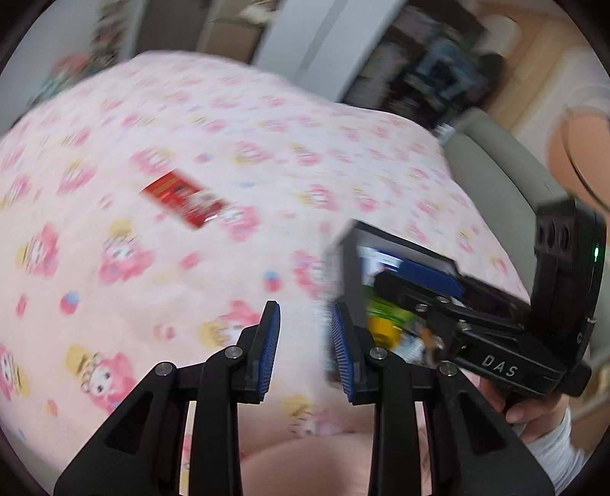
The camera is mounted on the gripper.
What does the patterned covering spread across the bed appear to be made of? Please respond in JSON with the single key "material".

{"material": "fabric"}

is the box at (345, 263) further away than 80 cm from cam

no

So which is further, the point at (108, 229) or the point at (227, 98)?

the point at (227, 98)

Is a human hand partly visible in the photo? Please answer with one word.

Yes

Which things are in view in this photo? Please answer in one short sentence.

The photo shows a bed with a pink patterned cover, a small red packet, a dark open container holding colourful items, black gripper jaws, a second black gripping device and part of a hand.

